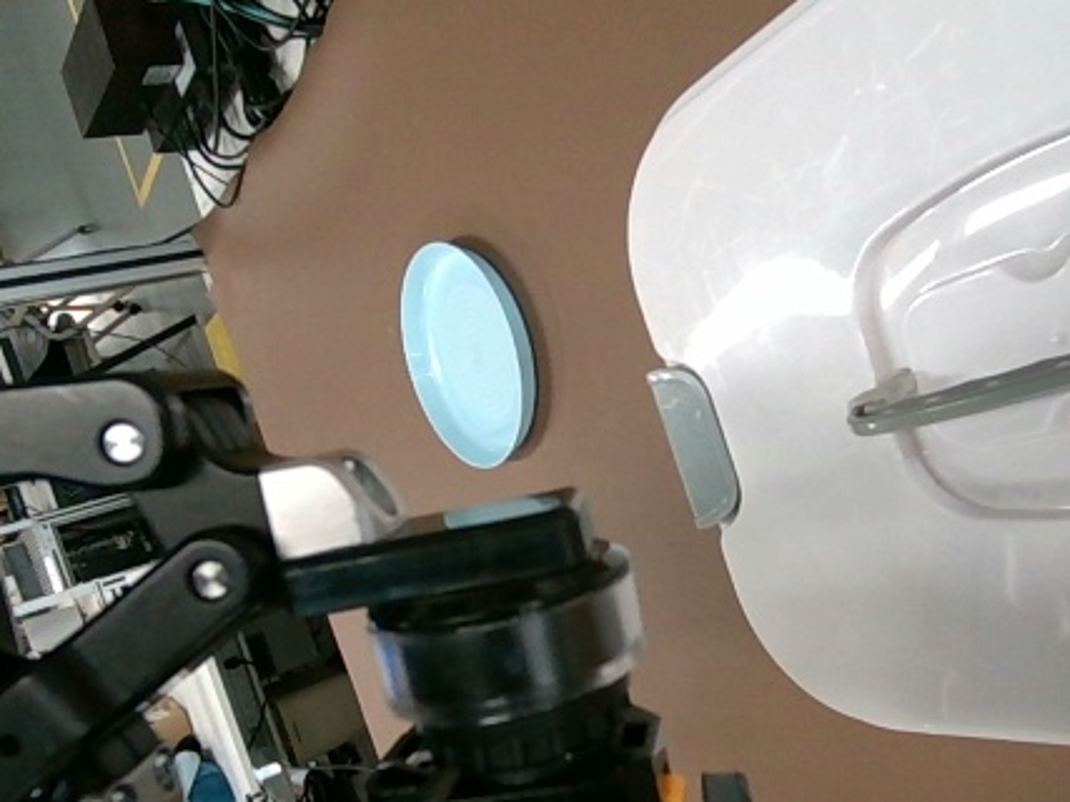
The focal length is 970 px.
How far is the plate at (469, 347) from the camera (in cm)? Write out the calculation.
Actual size: about 18.1 cm
Opposite edges: (450, 243), (487, 468)
Size in pixels = sqrt((487 - 450)^2 + (468 - 243)^2) = 228 px
Depth = focal length * actual size / size in pixels = 970 * 18.1 / 228 = 77.0 cm
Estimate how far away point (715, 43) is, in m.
0.504
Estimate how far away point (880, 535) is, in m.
0.314
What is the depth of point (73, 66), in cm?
107.7
